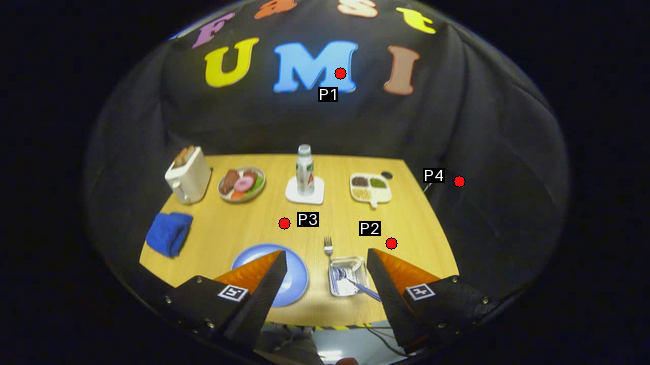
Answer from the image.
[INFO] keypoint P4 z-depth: 617mm
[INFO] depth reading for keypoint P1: 477mm
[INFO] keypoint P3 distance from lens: 496mm
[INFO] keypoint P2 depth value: 451mm
